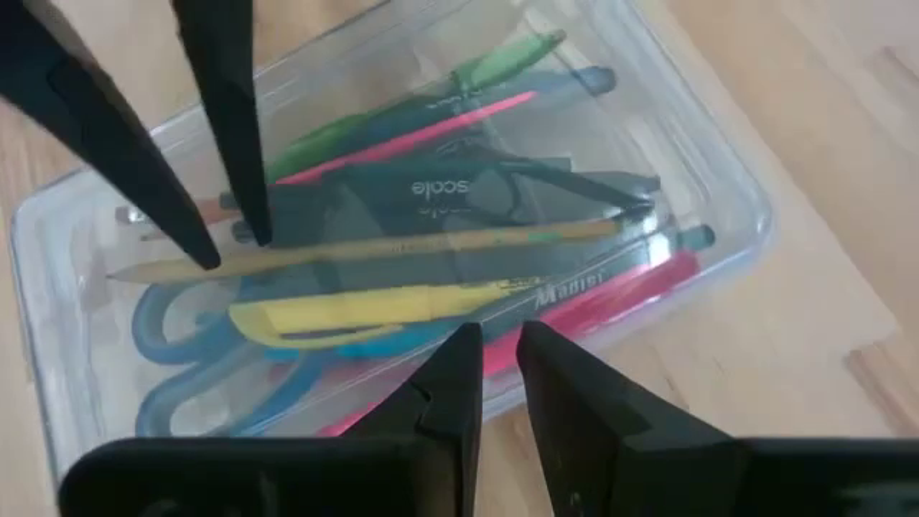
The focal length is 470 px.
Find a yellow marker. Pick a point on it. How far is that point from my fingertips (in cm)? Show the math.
Where the fingertips would meet: pixel (507, 342), depth ≈ 10.9 cm
Yellow marker: pixel (352, 310), depth ≈ 15.9 cm
Ahead = object depth − fingertip depth = 15.9 − 10.9 = 5.0 cm
Right of the fingertips ≈ -4.8 cm
Down from the fingertips ≈ -0.2 cm
Straight-line distance = √(ahead² + right² + down²) = √(5.0² + (-4.8)² + (-0.2)²) = 6.9 cm
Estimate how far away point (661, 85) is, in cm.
16.9
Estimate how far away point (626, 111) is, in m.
0.167
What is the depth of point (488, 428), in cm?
15.3
